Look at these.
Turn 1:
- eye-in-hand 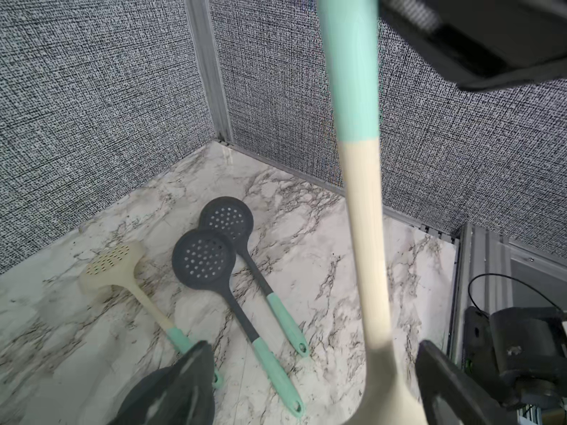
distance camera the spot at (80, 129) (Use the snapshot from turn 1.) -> 50 cm
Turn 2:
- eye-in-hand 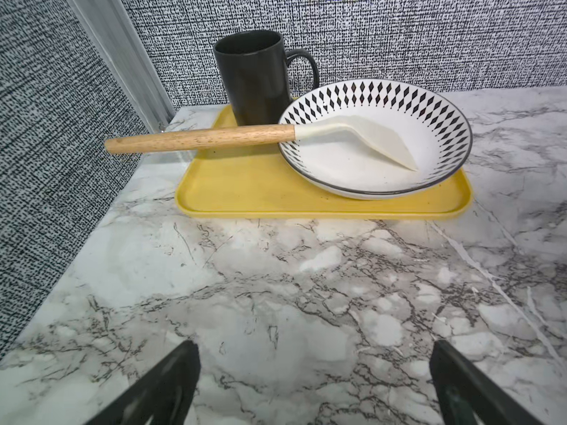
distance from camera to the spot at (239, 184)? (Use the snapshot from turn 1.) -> 60 cm
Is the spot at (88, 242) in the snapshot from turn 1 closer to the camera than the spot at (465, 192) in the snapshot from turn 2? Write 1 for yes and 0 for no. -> 0
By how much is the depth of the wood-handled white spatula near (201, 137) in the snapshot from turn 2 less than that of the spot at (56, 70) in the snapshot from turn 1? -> 19 cm
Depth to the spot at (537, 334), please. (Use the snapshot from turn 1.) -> 22 cm
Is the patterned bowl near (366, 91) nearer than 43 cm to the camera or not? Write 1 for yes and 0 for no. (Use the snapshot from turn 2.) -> 1
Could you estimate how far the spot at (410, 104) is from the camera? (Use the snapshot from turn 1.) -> 44 cm
